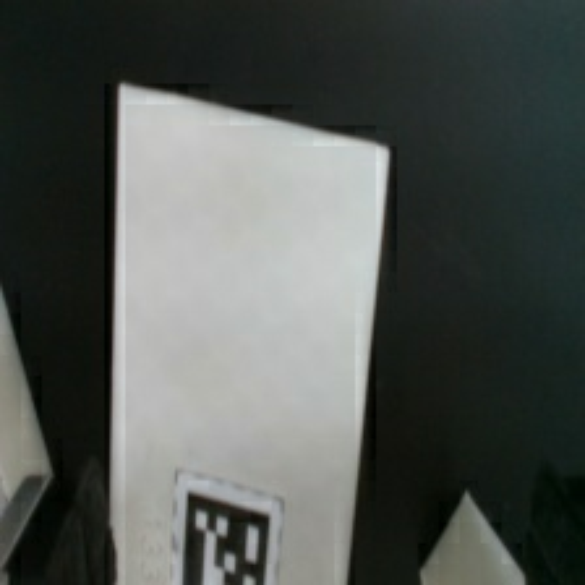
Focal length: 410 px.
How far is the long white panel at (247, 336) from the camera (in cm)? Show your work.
True span ≈ 6.0 cm
Endpoints: (112, 334), (368, 338)
Apparent span = √((368 − 112)² + (338 − 334)²) = 256 px
Depth = focal length × true span ÷ apparent span = 410 × 6.0 ÷ 256 = 9.6 cm
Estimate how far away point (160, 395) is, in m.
0.097
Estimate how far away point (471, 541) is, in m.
0.111
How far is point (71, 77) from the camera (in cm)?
12.1
